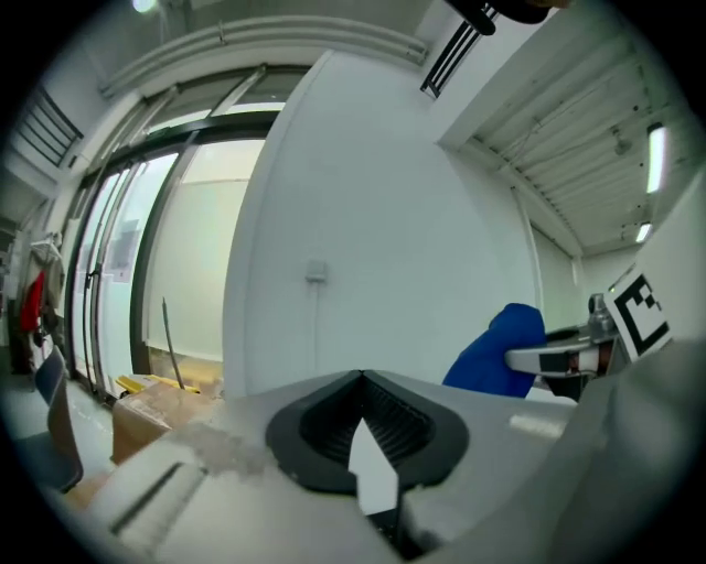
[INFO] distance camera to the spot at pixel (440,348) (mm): 764
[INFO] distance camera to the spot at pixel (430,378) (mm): 727
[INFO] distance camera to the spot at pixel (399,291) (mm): 757
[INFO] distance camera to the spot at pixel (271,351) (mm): 583
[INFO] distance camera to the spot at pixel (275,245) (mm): 645
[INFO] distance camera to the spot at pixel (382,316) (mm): 720
